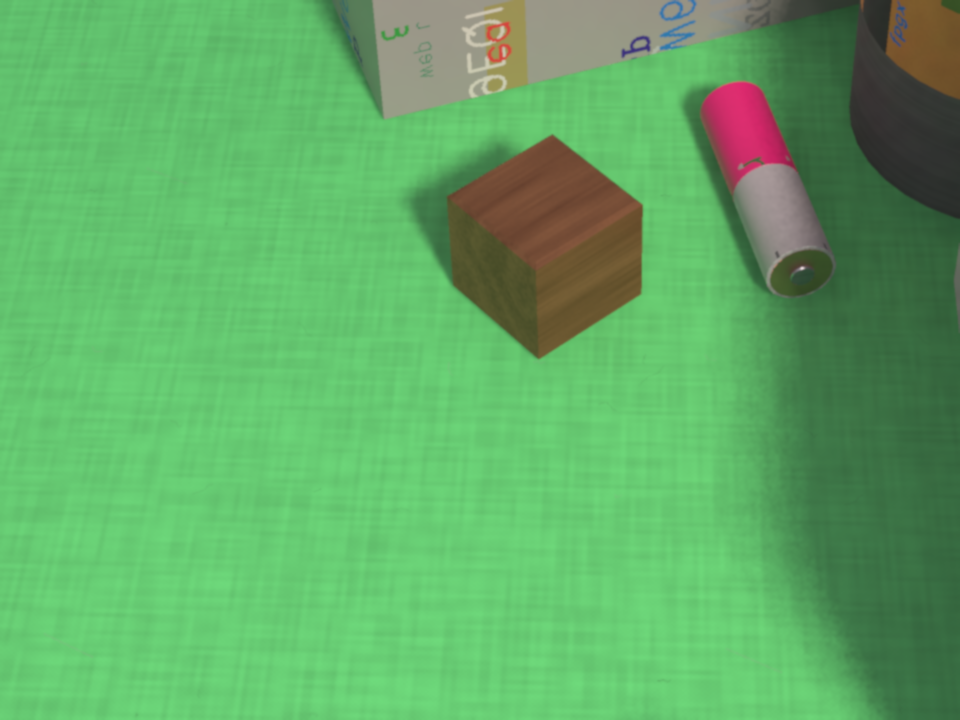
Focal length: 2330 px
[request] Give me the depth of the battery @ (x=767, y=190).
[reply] 23.6in.
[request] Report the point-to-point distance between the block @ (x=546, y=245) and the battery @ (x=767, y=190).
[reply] 2.7in.
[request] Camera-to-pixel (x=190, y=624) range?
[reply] 21.1in.
